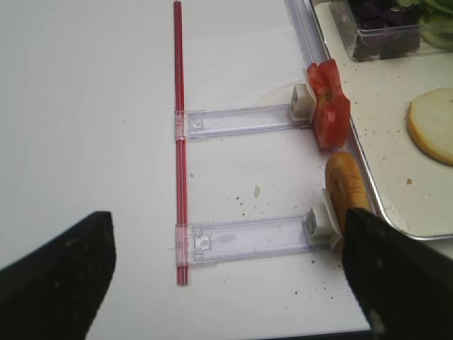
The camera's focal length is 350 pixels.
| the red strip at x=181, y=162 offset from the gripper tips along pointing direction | 22.4 centimeters. |
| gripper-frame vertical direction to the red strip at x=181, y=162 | Down. |
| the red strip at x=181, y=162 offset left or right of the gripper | Left 4.5 centimeters. |
